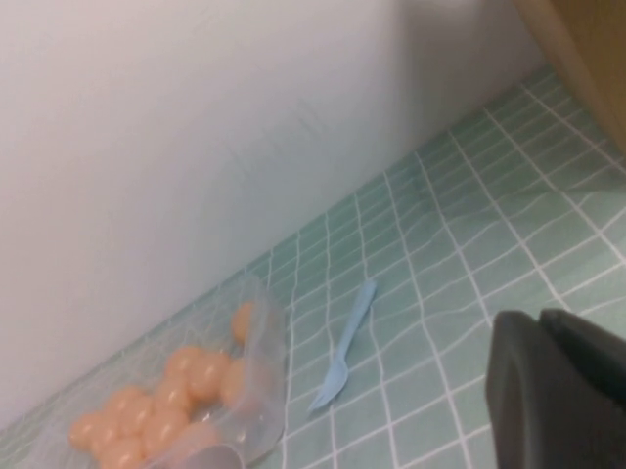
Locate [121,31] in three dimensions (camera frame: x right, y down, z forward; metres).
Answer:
(-0.200, -0.229, 0.649)

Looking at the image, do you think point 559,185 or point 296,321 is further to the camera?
point 296,321

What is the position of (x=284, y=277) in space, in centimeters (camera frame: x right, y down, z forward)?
(-2.5, 4.4, 71.6)

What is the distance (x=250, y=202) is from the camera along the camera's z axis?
2.508ft

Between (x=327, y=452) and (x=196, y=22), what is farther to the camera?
(x=196, y=22)

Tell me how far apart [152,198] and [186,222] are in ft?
0.174

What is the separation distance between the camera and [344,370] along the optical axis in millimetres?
485

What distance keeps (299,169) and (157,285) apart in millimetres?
262

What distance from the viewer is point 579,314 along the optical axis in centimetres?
37.1

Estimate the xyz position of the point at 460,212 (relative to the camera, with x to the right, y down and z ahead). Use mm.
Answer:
(147, -27, 562)

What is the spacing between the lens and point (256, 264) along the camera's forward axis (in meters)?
0.805

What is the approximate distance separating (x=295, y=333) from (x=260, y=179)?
238 mm

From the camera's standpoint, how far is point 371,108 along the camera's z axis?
70.8 centimetres

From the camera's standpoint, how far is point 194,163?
0.732 metres

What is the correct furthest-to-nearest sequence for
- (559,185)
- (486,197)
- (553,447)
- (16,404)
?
1. (16,404)
2. (486,197)
3. (559,185)
4. (553,447)

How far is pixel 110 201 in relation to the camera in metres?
0.752

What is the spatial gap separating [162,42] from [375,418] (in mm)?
467

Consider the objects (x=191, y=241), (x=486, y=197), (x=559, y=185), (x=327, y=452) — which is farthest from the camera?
(x=191, y=241)

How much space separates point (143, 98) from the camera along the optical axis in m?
0.687

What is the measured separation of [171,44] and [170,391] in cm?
37.5

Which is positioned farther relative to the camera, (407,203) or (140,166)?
(140,166)

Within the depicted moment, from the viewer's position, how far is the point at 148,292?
82.7cm

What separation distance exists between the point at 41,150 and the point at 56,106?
6.2cm
